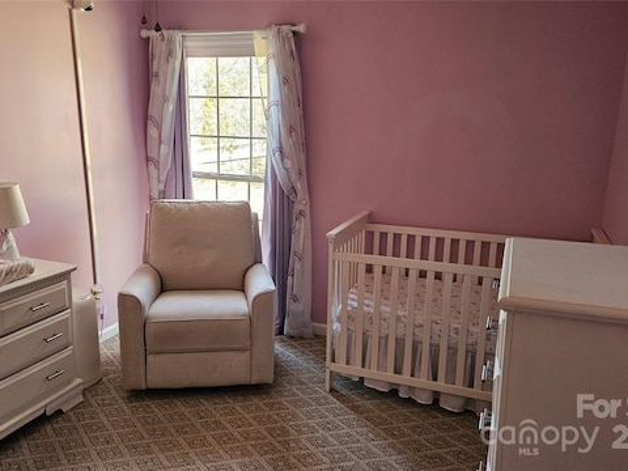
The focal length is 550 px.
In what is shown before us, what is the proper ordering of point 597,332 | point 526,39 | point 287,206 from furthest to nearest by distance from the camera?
point 287,206 → point 526,39 → point 597,332

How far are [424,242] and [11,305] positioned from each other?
2.26 metres

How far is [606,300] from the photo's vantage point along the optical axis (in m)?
1.44

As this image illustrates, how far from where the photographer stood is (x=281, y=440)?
2522 mm

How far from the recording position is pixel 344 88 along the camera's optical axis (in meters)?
3.39

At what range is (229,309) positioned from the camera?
2841mm

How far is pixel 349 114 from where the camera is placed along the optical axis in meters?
3.41

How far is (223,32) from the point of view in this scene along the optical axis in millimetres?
3527

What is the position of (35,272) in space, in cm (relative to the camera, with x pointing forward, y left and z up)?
(247, 126, -17)

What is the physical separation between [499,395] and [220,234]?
2041 mm

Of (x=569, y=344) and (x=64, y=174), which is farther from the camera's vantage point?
(x=64, y=174)

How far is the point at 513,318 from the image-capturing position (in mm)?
1458

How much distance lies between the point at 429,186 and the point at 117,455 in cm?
220

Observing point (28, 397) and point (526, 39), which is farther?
point (526, 39)

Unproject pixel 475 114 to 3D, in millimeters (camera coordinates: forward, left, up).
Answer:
(3158, -909, 682)

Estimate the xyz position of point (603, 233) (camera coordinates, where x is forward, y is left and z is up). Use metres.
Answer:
(2.89, -1.48, 0.01)

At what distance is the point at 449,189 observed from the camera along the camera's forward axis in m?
3.29

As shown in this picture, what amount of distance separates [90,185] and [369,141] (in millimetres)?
1715

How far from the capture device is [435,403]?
2866 millimetres

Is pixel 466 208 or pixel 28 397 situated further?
pixel 466 208

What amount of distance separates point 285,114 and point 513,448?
94.9 inches

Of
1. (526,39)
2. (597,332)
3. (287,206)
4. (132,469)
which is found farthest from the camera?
(287,206)

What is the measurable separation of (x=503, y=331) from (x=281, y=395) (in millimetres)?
1610
